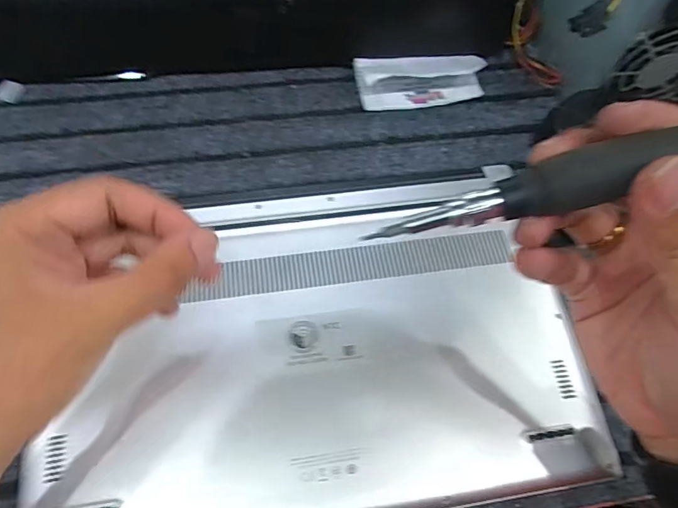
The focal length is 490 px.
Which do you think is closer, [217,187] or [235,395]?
[235,395]

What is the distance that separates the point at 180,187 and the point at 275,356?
152mm

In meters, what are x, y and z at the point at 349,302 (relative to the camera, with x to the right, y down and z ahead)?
(0.007, 0.030, 0.304)

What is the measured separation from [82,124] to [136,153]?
5.1 cm

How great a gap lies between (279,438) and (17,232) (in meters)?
0.16

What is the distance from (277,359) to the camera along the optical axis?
28.4 cm

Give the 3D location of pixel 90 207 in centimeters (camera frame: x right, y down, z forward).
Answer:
(-10.2, -1.9, 20.0)

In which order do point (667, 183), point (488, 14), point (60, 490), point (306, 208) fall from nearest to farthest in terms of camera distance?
point (667, 183) → point (60, 490) → point (306, 208) → point (488, 14)

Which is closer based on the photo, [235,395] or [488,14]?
[235,395]

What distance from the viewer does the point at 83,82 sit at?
39.7 cm

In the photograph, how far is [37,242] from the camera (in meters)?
0.19

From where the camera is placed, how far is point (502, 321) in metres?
0.30

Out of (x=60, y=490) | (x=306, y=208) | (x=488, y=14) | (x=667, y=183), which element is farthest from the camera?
(x=488, y=14)

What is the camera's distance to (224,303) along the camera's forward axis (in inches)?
11.67

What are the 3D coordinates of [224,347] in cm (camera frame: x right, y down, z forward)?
(-6.7, 5.5, 28.5)

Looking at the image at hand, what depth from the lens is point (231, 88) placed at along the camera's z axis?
403 mm

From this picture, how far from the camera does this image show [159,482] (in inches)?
10.02

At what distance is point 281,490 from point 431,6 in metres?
0.36

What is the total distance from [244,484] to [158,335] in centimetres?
9.7

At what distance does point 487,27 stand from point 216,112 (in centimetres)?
23.2

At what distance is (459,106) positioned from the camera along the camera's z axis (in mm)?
403

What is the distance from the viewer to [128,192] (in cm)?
20.7

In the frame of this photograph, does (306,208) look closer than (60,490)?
No
